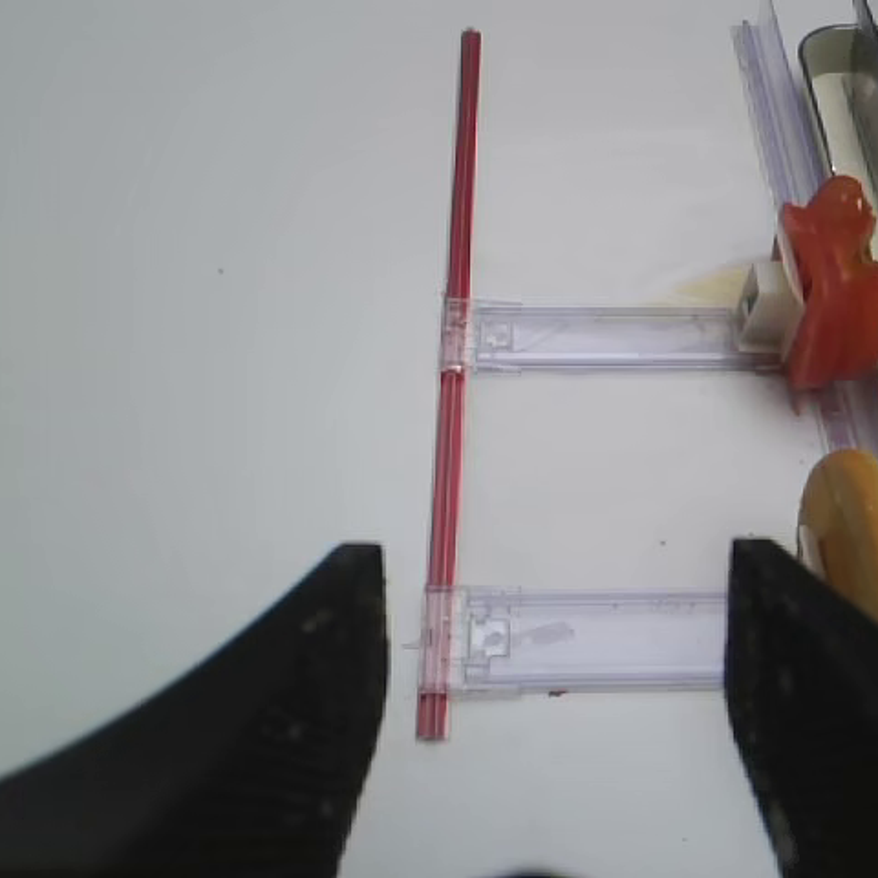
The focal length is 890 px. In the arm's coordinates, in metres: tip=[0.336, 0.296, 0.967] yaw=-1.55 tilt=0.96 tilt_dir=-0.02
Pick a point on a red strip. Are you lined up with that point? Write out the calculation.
Red strip: at (450, 416)
Spot straight below the gripper: (522, 836)
Gap right in the image ~ -0.033 m
Gap up in the image ~ 0.163 m
Image right, in the arm's axes = (cos(yaw), sin(yaw)) = (cos(-1.55), sin(-1.55)) = (0.021, -1.000)
Image up, in the arm's axes = (-sin(yaw), cos(yaw)) = (1.000, 0.021)
Move = gap right * image right + gap up * image up = -0.033 * (0.021, -1.000) + 0.163 * (1.000, 0.021) = (0.162, 0.036) m
Goal = tip + move = (0.336, 0.296) + (0.162, 0.036) = (0.498, 0.332) m
Distance to move = sqrt(0.162**2 + 0.036**2) = 0.166 m
Lined up (within 0.02 m)? 0.166 >= 0.02, so no
